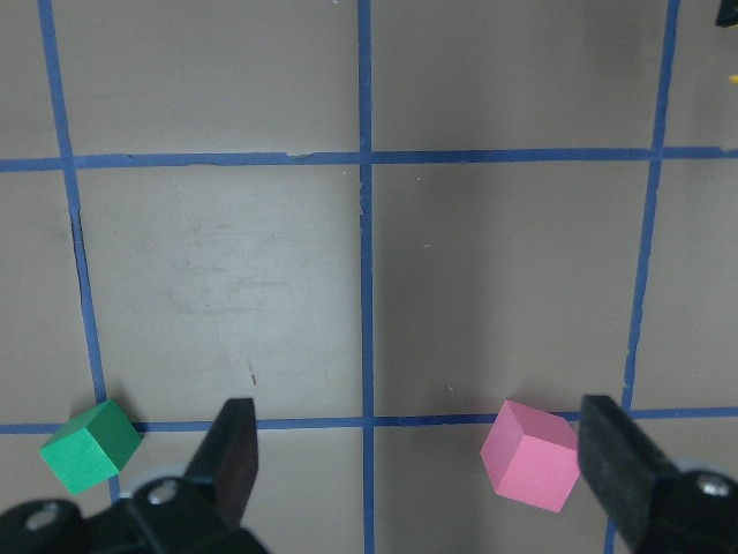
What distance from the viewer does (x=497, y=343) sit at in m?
0.479

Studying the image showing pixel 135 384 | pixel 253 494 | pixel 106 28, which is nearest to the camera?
pixel 106 28

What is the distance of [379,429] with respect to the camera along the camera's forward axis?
497 mm

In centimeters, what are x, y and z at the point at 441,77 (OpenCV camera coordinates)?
(4.9, -15.4, 42.2)

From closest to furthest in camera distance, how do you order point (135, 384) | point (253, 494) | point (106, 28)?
point (106, 28) < point (135, 384) < point (253, 494)

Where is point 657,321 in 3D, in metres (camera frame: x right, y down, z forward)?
(0.248, 0.041, 0.479)

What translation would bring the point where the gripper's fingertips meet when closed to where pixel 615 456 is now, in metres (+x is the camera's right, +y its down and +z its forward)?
(0.042, 0.002, -0.038)

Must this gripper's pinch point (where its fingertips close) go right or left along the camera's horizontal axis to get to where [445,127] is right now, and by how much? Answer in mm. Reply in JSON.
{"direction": "right", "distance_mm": 42}

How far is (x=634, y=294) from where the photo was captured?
18.58 inches

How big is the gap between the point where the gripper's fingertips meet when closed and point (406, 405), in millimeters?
342

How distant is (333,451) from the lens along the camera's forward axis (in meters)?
0.501

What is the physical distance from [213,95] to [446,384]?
313 mm

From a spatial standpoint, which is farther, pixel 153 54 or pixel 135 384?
pixel 135 384

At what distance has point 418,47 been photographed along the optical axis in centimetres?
41.6

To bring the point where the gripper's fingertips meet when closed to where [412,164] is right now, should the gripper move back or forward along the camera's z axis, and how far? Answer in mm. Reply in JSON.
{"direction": "forward", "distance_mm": 279}

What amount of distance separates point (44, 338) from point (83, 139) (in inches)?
6.95

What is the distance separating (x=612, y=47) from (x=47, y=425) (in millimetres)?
578

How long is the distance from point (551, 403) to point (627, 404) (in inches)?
2.83

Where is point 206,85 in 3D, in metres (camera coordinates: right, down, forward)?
(-0.133, -0.147, 0.418)

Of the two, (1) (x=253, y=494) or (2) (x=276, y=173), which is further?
(1) (x=253, y=494)

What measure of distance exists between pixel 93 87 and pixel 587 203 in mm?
405

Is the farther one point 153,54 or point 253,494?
point 253,494

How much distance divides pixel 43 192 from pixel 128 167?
2.88 inches

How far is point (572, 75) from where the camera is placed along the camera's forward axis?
424mm

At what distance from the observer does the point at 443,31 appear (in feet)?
1.357

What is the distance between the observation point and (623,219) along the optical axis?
45.5 centimetres

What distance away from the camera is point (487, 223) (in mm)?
452
